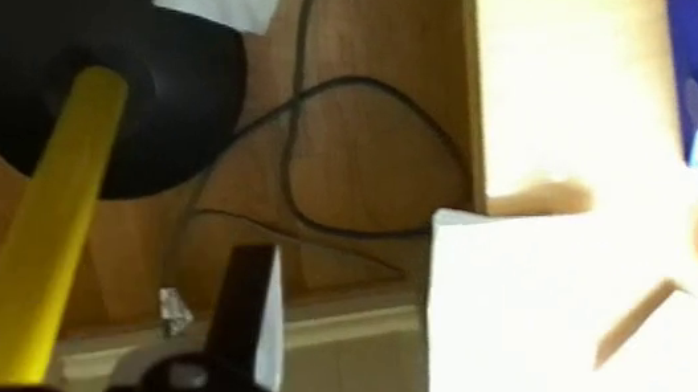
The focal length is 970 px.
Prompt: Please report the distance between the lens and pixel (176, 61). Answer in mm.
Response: 1141

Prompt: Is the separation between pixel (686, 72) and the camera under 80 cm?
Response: Yes.

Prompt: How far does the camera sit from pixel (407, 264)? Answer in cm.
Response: 134.0

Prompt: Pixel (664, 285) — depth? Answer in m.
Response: 0.536

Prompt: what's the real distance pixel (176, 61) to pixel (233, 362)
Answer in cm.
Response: 104.9

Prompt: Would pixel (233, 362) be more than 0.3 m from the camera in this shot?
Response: No.

